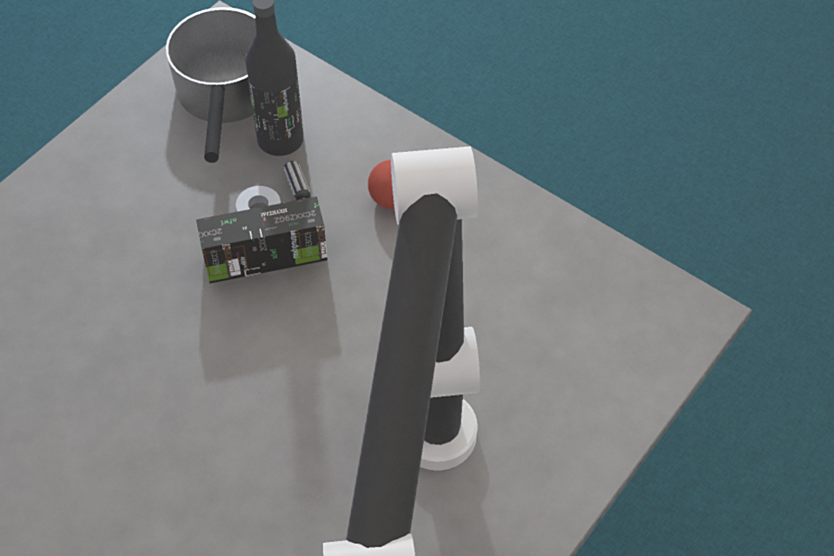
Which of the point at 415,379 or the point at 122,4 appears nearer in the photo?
the point at 415,379

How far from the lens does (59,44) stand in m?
3.11

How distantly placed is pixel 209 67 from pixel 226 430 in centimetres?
68.9

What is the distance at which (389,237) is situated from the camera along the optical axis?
6.604 feet

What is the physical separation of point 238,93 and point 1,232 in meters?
0.43

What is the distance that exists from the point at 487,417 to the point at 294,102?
1.901 ft

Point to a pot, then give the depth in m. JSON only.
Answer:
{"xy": [213, 59], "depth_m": 2.215}

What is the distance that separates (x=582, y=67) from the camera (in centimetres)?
307.4

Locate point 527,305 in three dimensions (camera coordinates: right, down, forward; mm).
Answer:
(165, 41, 1944)

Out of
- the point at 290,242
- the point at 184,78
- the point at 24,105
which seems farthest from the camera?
the point at 24,105

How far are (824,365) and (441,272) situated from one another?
143.1cm

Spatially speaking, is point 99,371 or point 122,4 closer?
point 99,371

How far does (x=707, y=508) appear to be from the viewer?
2.45 meters

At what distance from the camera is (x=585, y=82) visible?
10.001 ft

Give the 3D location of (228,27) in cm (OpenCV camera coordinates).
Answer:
(-31.6, -42.0, 218.7)

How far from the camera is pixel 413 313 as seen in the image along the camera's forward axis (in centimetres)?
141.1

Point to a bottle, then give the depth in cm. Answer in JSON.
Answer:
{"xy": [274, 85], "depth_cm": 196.6}

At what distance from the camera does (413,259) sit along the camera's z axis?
143.7 centimetres

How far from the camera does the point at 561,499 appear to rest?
176.9 centimetres
